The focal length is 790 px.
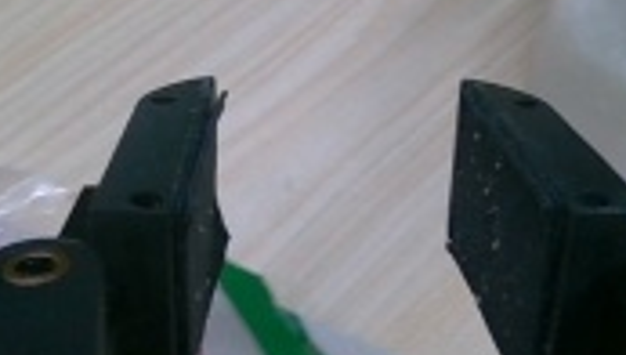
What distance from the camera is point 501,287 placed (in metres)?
0.095

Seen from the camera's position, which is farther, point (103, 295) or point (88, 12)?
point (88, 12)

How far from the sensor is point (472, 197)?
0.105 metres

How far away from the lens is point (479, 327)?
0.651ft

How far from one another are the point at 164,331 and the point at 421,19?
19.2 centimetres

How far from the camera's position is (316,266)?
20.7 cm

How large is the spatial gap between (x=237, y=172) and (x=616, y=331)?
0.150m

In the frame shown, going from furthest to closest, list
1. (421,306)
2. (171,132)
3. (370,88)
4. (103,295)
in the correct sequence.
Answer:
(370,88)
(421,306)
(171,132)
(103,295)

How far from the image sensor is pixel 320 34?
25.0 cm

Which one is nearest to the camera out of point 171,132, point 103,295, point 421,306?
point 103,295

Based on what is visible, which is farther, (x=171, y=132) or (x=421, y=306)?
(x=421, y=306)

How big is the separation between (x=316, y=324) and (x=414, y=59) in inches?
3.63

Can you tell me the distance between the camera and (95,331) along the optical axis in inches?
2.55

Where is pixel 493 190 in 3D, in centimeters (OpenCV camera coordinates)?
(2.2, 0.1, 9.7)

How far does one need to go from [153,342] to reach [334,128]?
0.154 m

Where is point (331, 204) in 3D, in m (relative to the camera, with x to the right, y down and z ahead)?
(0.005, 0.007, 0.217)

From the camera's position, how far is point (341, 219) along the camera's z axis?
215 millimetres

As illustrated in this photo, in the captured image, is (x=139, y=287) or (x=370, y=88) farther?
(x=370, y=88)

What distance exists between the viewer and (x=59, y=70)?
0.794 ft

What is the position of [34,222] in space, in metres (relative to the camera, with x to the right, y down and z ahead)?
(-0.061, 0.010, 0.169)

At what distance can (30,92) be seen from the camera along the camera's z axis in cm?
23.7

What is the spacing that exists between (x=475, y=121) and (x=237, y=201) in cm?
12.2

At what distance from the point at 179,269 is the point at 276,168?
14.3 cm
